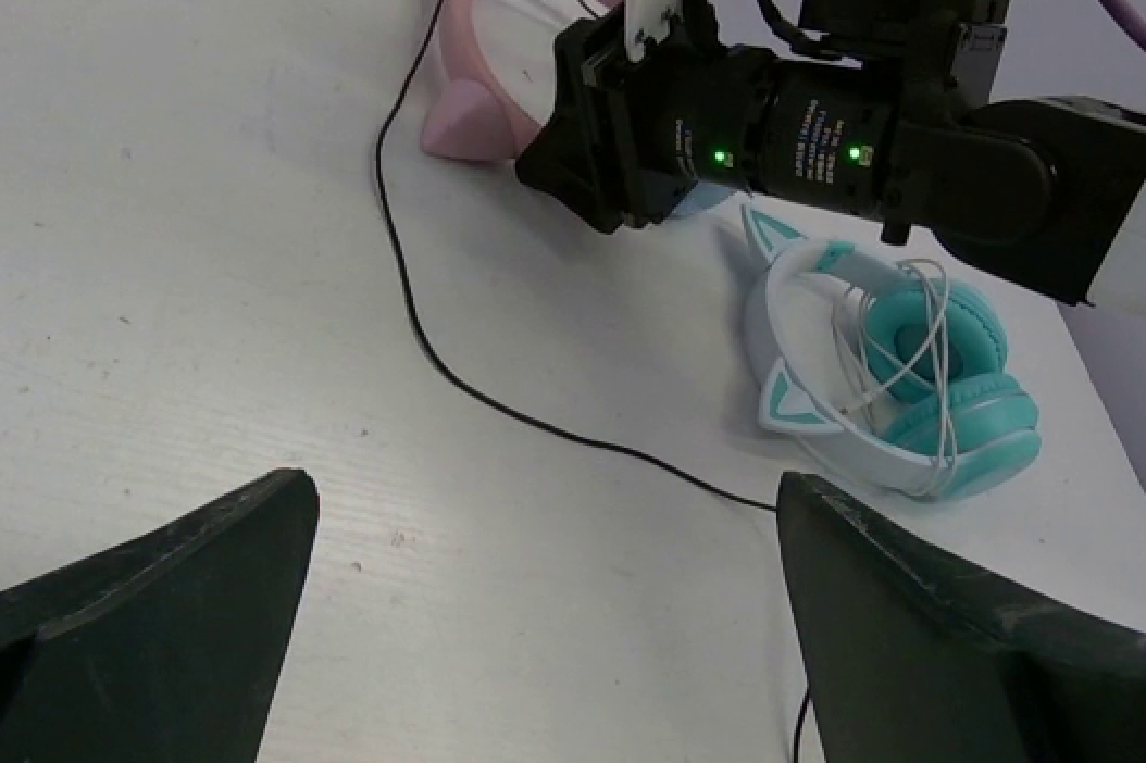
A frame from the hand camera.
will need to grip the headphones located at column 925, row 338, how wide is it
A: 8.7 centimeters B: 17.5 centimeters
B
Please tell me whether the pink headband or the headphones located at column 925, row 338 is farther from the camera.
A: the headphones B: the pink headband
A
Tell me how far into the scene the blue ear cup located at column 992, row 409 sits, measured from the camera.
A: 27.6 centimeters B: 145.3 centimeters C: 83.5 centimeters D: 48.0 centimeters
D
